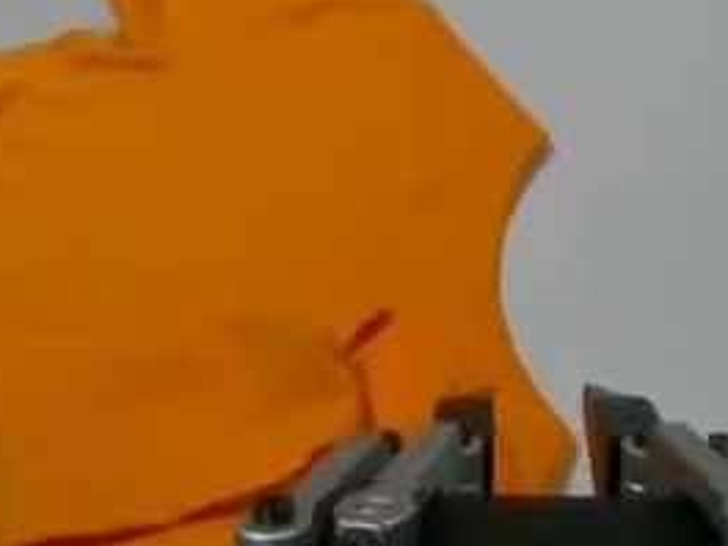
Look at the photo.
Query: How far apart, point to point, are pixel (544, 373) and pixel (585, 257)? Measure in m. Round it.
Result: roughly 0.05 metres
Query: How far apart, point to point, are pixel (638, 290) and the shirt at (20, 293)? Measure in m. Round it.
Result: roughly 0.24 metres
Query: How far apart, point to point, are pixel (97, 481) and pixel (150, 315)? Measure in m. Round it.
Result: roughly 0.07 metres
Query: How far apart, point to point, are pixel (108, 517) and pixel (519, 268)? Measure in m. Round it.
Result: roughly 0.16 metres
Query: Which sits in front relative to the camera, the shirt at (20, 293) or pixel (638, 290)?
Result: pixel (638, 290)
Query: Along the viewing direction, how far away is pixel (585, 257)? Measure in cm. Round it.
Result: roughly 32 centimetres
